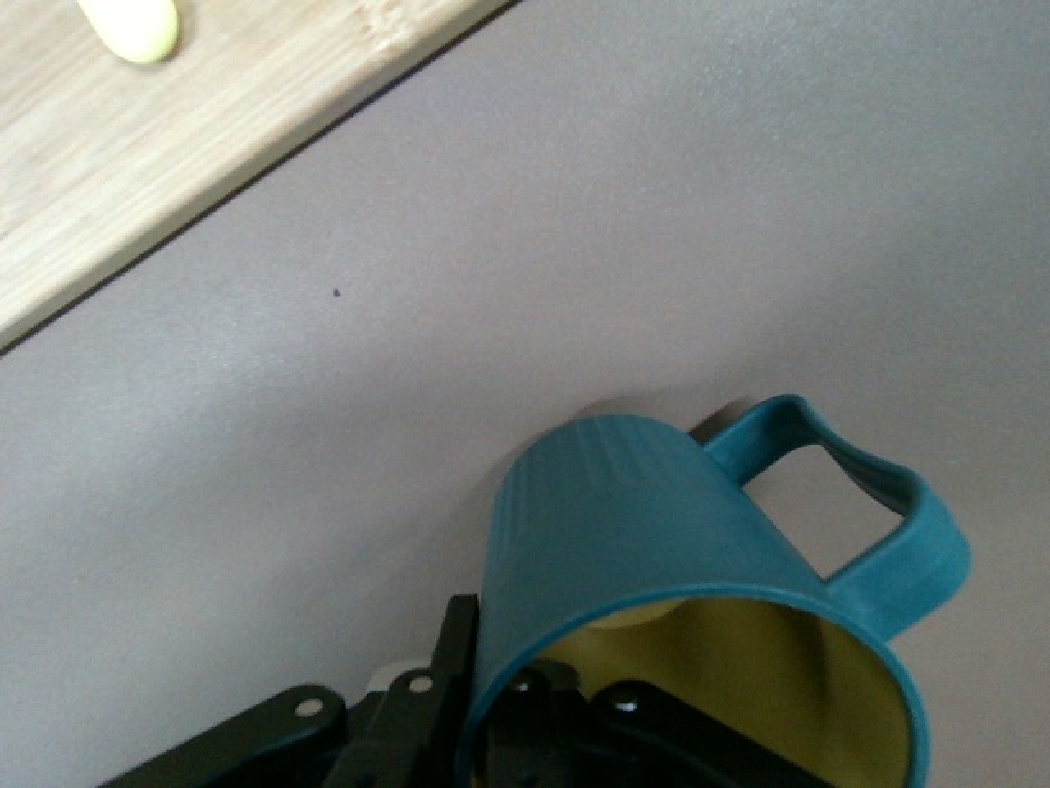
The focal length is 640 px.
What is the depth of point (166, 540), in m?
0.223
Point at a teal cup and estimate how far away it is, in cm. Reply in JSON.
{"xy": [635, 565], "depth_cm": 10.7}
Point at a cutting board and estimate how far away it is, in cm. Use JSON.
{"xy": [118, 148], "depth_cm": 17.1}
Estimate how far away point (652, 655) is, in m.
0.184
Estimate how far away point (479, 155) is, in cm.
18.4
